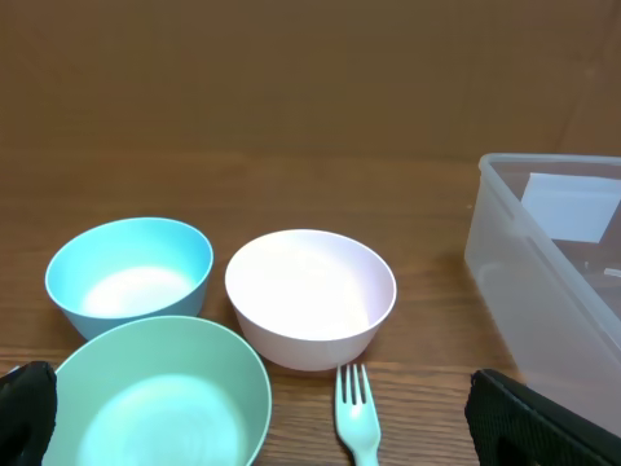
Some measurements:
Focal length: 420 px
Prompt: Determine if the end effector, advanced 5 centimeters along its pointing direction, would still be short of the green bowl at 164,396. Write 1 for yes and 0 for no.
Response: 1

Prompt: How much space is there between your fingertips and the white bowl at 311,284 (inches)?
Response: Around 9.9 inches.

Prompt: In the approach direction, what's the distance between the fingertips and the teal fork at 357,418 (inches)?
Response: Around 4.1 inches.

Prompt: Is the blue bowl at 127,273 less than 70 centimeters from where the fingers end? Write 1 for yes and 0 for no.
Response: 1

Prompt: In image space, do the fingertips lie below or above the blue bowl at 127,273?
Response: Below.

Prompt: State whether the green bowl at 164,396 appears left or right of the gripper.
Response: Left.

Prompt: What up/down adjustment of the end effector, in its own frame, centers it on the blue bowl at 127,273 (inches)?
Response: 4.6 inches down.

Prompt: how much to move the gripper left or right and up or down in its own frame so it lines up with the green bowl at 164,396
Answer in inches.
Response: 2.5 inches left, 5.3 inches down.

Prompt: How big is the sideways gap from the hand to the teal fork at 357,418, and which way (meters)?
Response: 0.055 meters right.

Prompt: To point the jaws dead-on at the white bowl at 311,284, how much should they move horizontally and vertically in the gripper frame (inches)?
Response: 1.5 inches right, 4.6 inches down.

